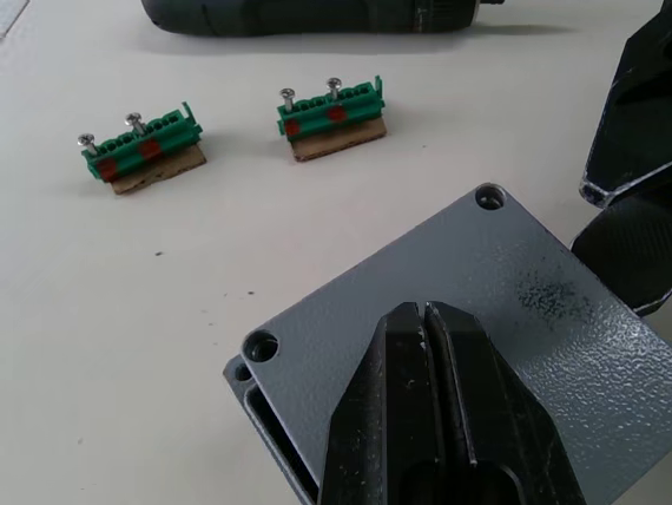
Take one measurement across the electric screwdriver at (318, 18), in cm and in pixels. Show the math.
Actual size ~ 16.7 cm
Edge pixels: (150, 18), (473, 18)
Apparent size = 473 - 150 = 323 px
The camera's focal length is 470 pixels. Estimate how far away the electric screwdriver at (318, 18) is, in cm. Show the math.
Depth = focal length * actual size / apparent size = 470 * 16.7 / 323 = 24.3 cm
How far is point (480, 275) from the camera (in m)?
0.111
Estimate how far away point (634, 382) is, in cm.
9.7
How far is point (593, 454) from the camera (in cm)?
9.0
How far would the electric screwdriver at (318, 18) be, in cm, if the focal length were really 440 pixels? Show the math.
Depth = focal length * actual size / apparent size = 440 * 16.7 / 323 = 22.7 cm
